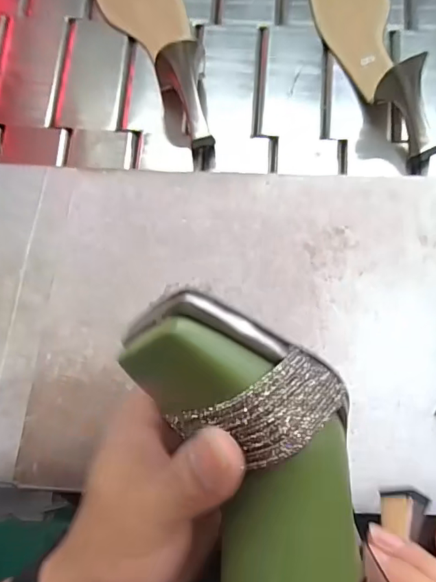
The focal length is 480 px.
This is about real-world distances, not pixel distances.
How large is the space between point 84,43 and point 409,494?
504 millimetres

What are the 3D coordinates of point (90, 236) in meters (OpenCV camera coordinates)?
(-0.097, -0.040, 0.381)

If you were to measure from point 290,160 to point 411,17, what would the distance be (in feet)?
0.667

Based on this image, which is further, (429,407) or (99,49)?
(99,49)

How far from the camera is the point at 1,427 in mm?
328

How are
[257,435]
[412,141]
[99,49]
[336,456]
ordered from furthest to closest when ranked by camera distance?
[99,49]
[412,141]
[336,456]
[257,435]

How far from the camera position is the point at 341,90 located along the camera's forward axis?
49.1 cm

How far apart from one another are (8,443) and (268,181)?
27.3 cm

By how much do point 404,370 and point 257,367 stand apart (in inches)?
8.28

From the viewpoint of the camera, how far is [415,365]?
34.0 centimetres

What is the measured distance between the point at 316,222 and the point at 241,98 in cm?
18.0

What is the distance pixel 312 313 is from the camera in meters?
0.352

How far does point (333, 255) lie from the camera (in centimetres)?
36.7

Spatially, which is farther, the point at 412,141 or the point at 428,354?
the point at 412,141

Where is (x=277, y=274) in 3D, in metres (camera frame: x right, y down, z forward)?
(0.044, -0.010, 0.360)

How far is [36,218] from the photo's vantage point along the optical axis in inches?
15.22

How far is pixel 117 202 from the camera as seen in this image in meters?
0.389

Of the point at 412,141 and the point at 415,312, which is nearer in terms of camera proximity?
the point at 415,312

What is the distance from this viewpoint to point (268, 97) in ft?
1.609

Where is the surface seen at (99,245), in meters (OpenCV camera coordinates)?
(-0.090, -0.032, 0.378)

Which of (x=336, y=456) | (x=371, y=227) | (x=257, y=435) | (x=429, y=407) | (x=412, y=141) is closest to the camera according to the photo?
(x=257, y=435)

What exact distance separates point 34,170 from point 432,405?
34.8 centimetres

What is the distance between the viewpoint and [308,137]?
473 mm
